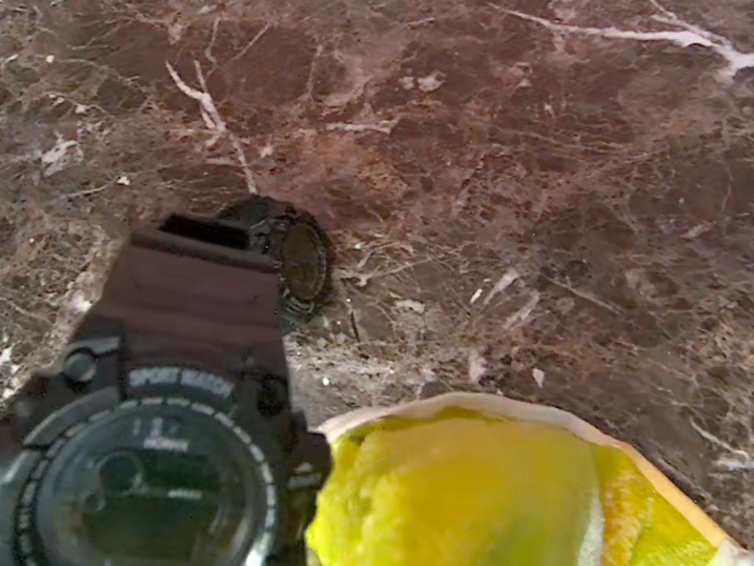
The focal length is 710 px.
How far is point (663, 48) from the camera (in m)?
0.40
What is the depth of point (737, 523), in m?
0.30
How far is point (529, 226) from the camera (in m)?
0.38
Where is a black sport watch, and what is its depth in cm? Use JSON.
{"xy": [156, 461], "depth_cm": 10.8}
